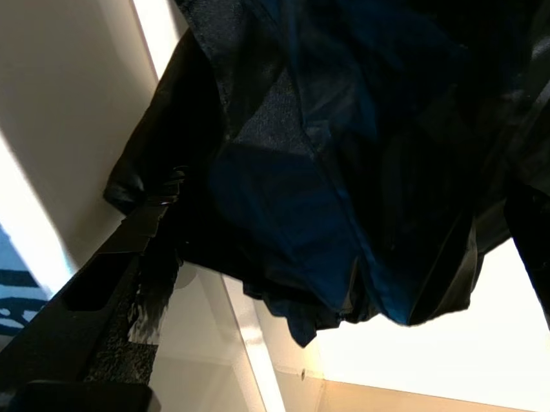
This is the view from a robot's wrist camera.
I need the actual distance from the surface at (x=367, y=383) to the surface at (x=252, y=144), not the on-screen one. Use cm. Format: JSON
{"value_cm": 25.9}

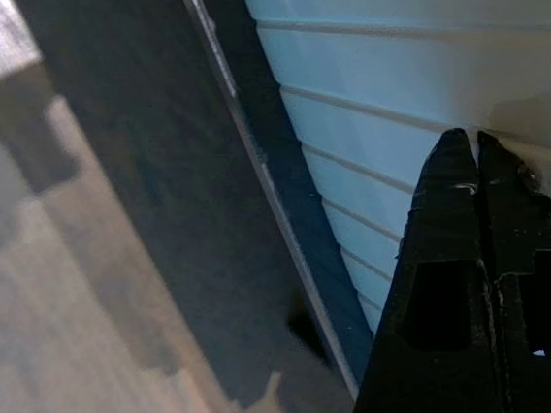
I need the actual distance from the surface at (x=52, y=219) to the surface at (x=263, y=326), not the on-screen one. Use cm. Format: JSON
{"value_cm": 18.5}

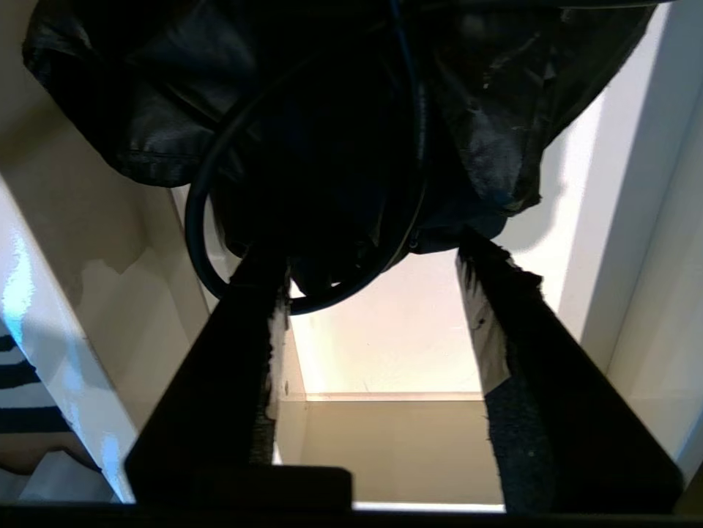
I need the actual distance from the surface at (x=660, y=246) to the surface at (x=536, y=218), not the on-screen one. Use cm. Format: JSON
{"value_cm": 5.6}

